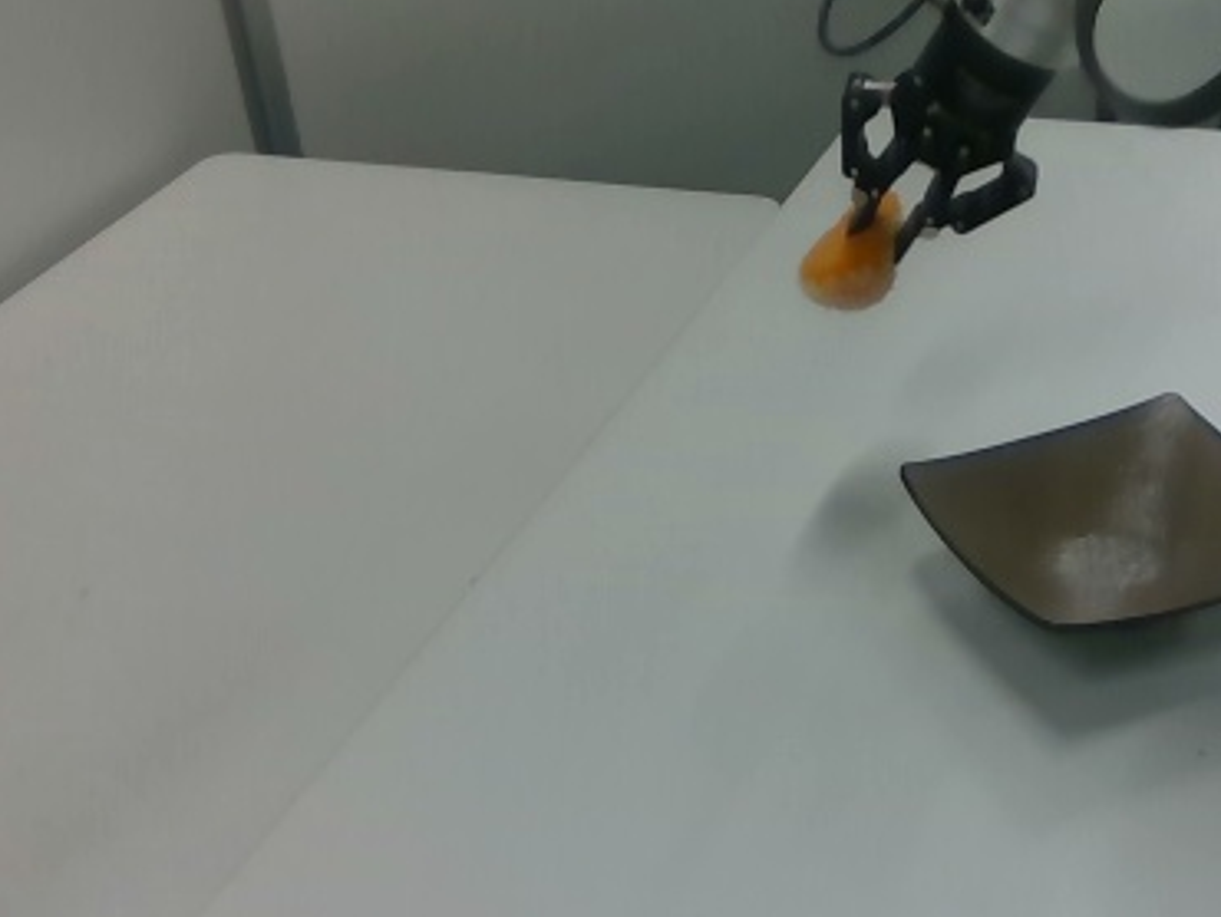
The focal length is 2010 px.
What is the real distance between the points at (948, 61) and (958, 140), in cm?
6.4
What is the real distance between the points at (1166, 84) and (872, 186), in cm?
28.2
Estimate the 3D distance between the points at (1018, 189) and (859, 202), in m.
0.102
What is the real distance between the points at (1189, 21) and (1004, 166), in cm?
25.9
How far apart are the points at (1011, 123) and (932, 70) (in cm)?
5.7
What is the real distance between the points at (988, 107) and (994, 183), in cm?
8.6
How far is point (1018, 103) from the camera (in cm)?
118.2
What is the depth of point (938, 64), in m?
1.180
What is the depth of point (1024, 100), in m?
1.183
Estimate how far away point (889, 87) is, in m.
1.223
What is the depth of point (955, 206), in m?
1.274
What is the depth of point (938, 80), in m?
1.184
